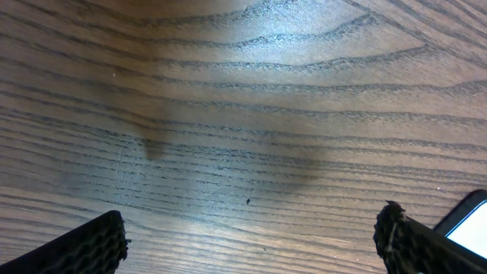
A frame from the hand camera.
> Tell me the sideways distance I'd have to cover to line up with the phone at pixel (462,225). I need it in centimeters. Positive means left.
-14.2
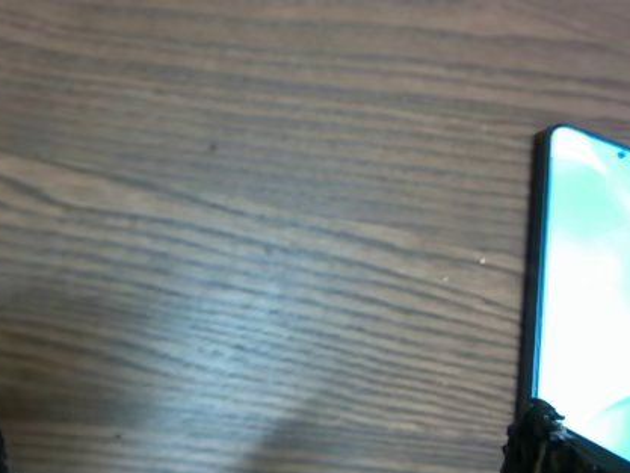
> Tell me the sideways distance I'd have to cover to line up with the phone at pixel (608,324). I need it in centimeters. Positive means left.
-14.5
